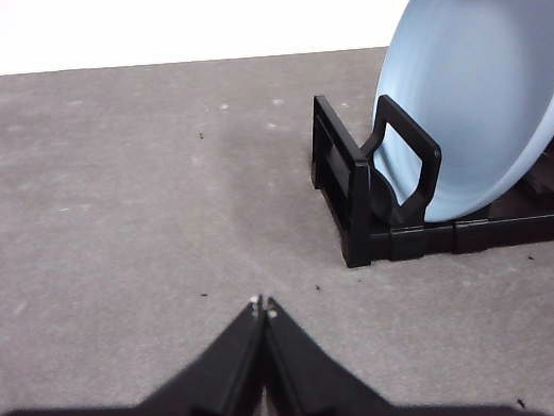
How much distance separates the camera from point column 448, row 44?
37.0 centimeters.
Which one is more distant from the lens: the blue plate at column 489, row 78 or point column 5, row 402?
My answer is the blue plate at column 489, row 78.
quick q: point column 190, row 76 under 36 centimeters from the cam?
no
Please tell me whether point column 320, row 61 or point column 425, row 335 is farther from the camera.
Point column 320, row 61 lies farther out.
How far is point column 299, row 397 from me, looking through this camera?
The depth is 8.0 centimeters.
